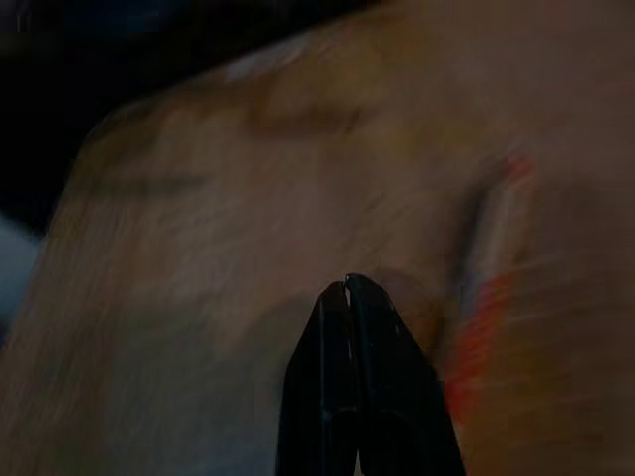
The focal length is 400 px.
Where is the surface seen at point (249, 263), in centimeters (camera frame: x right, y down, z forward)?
(-2.8, 1.3, 16.8)

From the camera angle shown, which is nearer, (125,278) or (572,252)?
(572,252)

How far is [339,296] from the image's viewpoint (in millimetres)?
93

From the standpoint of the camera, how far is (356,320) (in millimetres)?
79

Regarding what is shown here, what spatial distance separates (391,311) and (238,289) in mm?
90

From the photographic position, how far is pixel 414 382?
6.9 centimetres

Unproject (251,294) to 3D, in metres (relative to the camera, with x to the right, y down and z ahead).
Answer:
(-0.026, 0.024, 0.156)

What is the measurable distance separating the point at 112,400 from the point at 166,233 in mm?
75

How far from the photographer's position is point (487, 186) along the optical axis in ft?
0.48

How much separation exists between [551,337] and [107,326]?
0.557ft

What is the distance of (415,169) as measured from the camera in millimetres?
167

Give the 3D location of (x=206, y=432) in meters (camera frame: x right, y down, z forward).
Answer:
(-0.037, 0.067, 0.134)

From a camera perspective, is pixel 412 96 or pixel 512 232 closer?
pixel 512 232

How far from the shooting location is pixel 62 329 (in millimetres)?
190

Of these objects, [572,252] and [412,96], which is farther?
[412,96]

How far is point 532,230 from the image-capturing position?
0.13 meters

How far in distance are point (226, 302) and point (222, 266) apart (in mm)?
19

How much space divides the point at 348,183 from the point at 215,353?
0.09 meters

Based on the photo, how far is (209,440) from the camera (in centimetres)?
13.2

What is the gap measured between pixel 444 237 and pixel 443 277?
1.6cm

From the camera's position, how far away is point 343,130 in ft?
0.66
